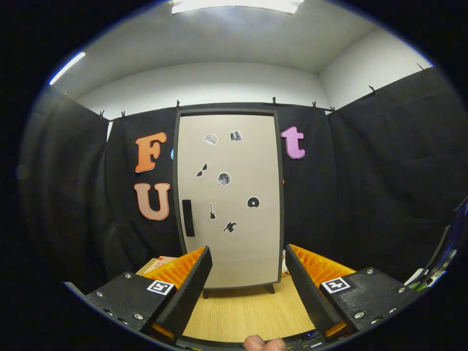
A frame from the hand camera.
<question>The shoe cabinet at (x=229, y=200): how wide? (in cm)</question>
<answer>About 30.1 cm across.</answer>
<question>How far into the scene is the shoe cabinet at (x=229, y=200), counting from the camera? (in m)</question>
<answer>0.434 m or so.</answer>
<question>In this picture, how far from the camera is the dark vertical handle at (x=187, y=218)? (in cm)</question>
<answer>Around 41.7 cm.</answer>
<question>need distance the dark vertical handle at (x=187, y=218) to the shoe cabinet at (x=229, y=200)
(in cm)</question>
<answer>I get 13.3 cm.</answer>
